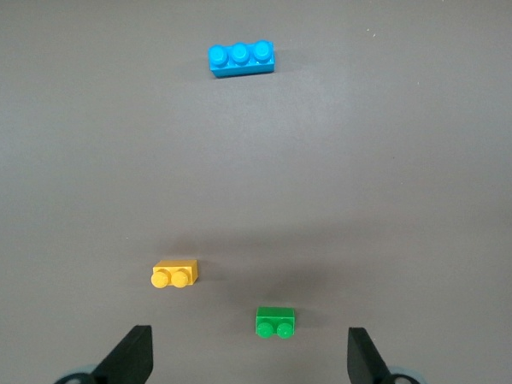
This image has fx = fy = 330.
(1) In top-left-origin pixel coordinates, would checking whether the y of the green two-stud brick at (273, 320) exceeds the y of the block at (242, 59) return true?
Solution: yes
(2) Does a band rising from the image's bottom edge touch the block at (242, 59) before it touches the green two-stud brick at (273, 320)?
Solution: no
